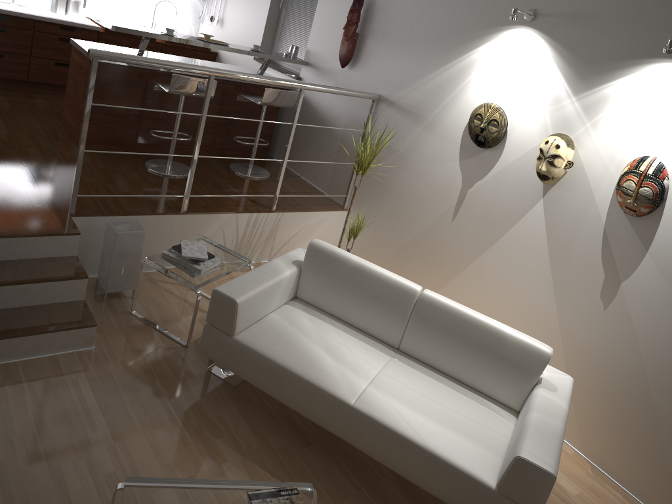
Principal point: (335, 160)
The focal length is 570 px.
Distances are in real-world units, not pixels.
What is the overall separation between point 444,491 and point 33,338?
2124 mm

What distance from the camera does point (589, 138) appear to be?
3.41 m

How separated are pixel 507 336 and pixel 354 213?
7.16 feet

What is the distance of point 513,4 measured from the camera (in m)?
3.85

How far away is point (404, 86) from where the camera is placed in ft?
15.0

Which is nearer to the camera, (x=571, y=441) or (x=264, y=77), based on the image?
(x=571, y=441)

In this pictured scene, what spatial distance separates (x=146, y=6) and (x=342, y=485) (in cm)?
591

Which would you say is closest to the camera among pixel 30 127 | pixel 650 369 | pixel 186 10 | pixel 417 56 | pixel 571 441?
pixel 650 369

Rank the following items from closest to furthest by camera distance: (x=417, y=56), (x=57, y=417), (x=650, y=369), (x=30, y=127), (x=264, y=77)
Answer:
(x=57, y=417) < (x=650, y=369) < (x=264, y=77) < (x=417, y=56) < (x=30, y=127)

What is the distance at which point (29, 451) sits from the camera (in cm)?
243

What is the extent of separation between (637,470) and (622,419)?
0.84 ft

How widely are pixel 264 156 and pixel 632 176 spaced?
11.9 ft

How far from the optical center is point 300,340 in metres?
3.02

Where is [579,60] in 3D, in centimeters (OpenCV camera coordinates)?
(147, -60, 347)

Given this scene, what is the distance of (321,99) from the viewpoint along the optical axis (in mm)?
5409

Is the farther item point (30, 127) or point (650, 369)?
point (30, 127)

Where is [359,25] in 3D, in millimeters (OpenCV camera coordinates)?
(204, -1176, 5037)

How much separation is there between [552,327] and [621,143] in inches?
47.2

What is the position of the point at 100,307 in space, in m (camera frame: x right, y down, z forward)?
(-1.44, 0.90, 3.52)

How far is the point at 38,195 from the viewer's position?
3726 mm

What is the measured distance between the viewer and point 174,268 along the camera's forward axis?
3402mm

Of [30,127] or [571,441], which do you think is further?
[30,127]

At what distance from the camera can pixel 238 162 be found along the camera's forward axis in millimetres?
5538
